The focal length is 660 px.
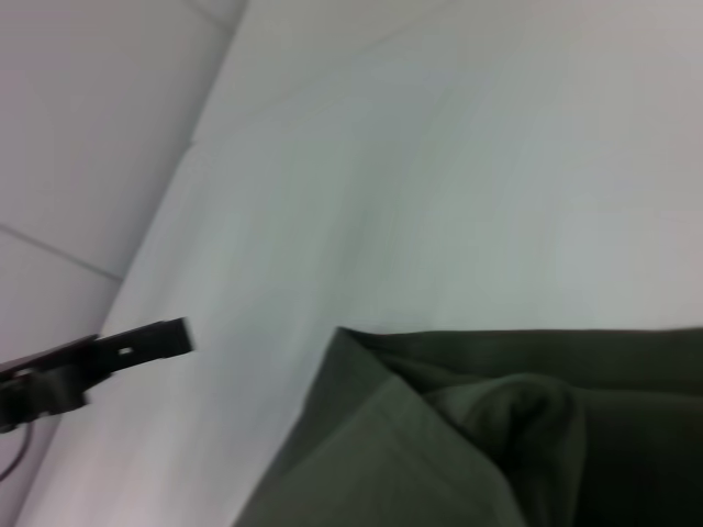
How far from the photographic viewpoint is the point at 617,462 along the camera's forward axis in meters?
0.225

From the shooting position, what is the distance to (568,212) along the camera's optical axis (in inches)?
12.48

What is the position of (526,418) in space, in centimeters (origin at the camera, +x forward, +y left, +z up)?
(25.6, -6.4, -5.8)

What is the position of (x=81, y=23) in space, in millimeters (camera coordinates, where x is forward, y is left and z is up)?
(859, 353, 312)

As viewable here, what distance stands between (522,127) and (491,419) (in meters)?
0.179

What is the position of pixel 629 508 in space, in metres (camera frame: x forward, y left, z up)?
(0.218, -0.088, -0.078)

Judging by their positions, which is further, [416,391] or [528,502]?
[416,391]

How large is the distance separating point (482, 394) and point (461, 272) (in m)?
0.096

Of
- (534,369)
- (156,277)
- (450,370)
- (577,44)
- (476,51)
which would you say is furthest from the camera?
(156,277)

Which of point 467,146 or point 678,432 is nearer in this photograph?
point 678,432

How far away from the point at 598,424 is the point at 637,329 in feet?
0.139

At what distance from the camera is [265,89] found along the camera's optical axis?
74.3 centimetres

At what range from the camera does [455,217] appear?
382 mm

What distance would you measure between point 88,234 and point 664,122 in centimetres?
75.7

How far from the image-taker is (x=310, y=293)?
18.52 inches

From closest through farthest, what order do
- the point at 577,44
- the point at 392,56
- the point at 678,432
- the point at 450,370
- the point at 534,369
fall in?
the point at 678,432 → the point at 534,369 → the point at 450,370 → the point at 577,44 → the point at 392,56

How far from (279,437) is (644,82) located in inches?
11.33

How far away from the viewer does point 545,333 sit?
287 millimetres

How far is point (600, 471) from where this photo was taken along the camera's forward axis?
228 mm

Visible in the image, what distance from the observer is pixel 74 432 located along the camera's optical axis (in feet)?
2.410

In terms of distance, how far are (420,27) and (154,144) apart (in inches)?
20.46

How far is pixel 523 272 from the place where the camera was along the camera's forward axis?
1.056 feet

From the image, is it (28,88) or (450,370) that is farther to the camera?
(28,88)
